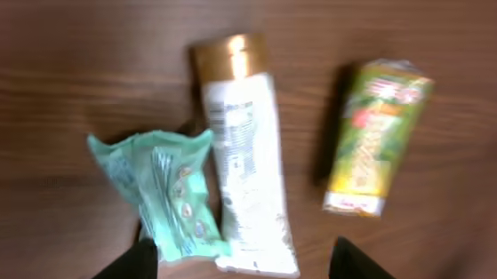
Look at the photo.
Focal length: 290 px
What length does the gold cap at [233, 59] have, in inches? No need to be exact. 2 inches
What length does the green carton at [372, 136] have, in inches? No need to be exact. 5 inches
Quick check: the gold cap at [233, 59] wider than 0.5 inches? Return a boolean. true
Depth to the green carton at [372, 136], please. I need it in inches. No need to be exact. 9 inches
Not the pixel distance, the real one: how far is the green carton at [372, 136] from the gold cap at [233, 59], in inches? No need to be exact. 5 inches
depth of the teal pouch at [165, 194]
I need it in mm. 178 millimetres
